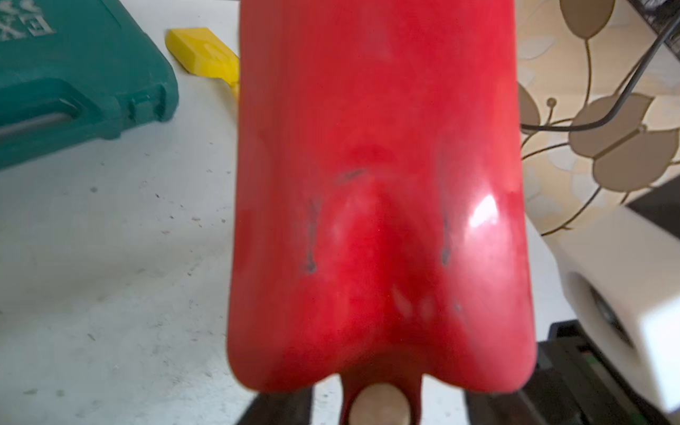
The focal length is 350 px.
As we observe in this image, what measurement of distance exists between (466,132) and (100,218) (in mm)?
338

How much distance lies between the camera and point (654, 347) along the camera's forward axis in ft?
0.216

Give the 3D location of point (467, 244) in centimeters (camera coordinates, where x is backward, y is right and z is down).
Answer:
(-7.0, 2.6, 0.6)

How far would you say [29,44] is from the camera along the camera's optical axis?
0.302 meters

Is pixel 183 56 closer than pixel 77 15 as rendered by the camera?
No

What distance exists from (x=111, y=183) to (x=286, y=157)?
1.046 ft

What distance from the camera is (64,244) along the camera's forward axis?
308 millimetres

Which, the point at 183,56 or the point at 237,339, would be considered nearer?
the point at 237,339

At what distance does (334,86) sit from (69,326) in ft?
0.987

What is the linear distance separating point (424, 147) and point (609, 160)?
0.645 metres

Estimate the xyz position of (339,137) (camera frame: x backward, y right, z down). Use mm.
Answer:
(-75, 0, -15)

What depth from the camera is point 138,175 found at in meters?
0.352

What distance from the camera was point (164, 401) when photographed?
0.294 m

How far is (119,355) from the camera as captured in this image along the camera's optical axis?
29.4cm

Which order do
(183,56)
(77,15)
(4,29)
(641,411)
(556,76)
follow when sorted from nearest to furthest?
(641,411) < (4,29) < (77,15) < (183,56) < (556,76)

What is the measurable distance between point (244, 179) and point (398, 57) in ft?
0.144

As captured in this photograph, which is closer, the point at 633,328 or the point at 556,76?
the point at 633,328

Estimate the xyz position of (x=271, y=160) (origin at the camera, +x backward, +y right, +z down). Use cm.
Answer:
(-8.1, -1.5, -1.1)

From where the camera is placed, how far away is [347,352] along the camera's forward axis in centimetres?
8.0

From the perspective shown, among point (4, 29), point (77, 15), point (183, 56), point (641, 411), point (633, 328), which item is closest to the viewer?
point (633, 328)

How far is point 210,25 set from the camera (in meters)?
0.467

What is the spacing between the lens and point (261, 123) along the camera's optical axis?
8.2cm
